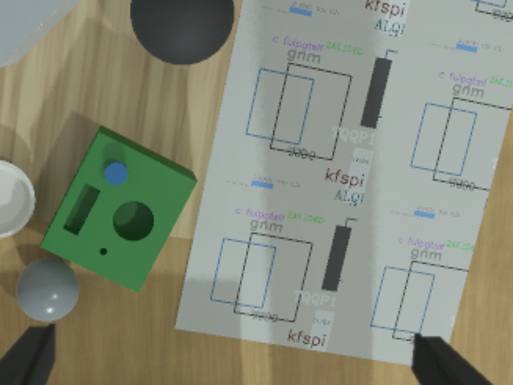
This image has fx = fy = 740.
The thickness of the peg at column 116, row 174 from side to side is 1.5 cm.
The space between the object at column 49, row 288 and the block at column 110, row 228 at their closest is 0.8 cm.
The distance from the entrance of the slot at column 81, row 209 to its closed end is 1.2 cm.
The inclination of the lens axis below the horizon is 74°.
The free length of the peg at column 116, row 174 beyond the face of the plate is 0.6 cm.
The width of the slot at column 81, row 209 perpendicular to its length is 1.1 cm.
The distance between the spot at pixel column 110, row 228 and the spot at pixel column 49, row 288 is 5.6 cm.
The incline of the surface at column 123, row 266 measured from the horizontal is 0°.
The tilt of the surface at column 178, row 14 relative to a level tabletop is 10°.
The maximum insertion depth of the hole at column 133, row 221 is 2.2 cm.
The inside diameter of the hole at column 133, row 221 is 2.7 cm.
